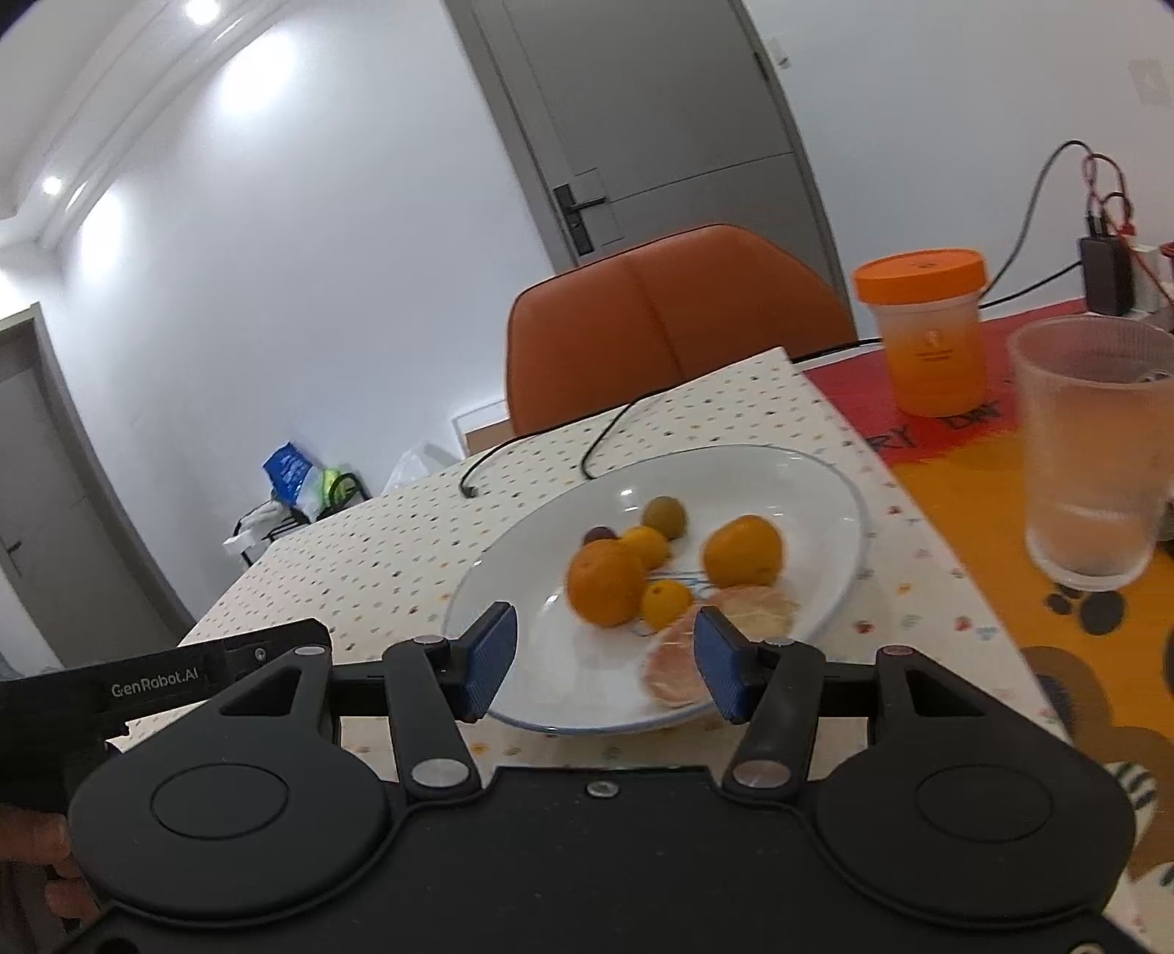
Say how far the orange at <605, 574> is from the orange-lidded cup at <923, 296>. (Unit: cm) 26.4 centimeters
Width of the orange at <605, 574> greater than 7 centimeters? No
Which has the larger depth value, the orange-lidded cup or the white plate? The orange-lidded cup
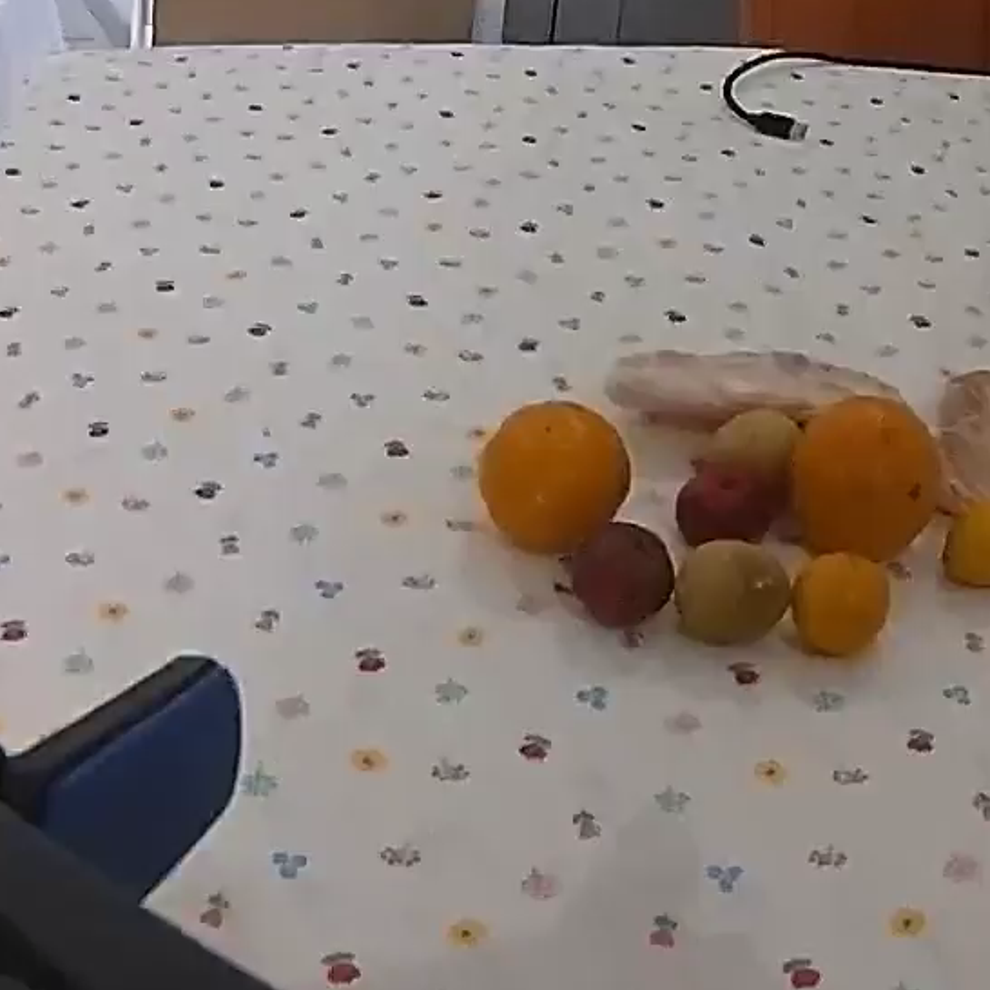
Say how far the small dark brown round fruit at <617, 575> is from the small brown-green round fruit at <727, 592>. (Unit: cm) 2.7 centimeters
Width of the orange fruit at <557, 468> greater than 7 centimeters? No
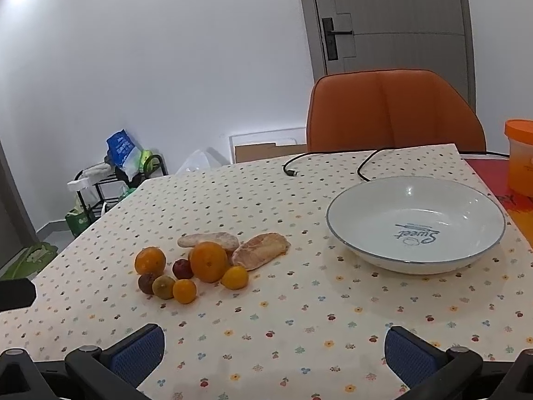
Say how far the small orange fruit at <207, 258> is from the white bowl at <425, 226>. (Unit: cm) 26.0 centimeters
Width of the small orange fruit at <207, 258> greater than 8 centimeters? No
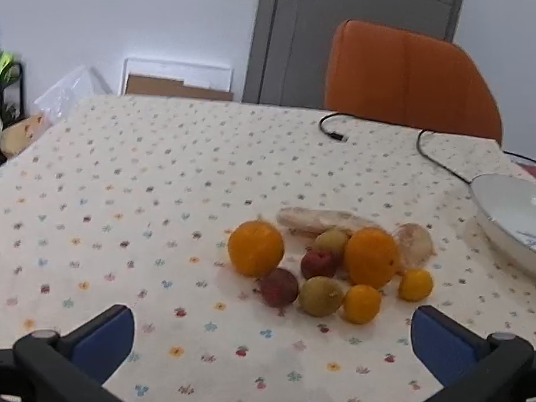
Say how far the orange fruit at <257, 247> is from the small brown-green round fruit at <319, 297>. (Unit: cm) 5.3 centimeters
Width of the small brown-green round fruit at <319, 297> greater than 5.7 centimeters? No
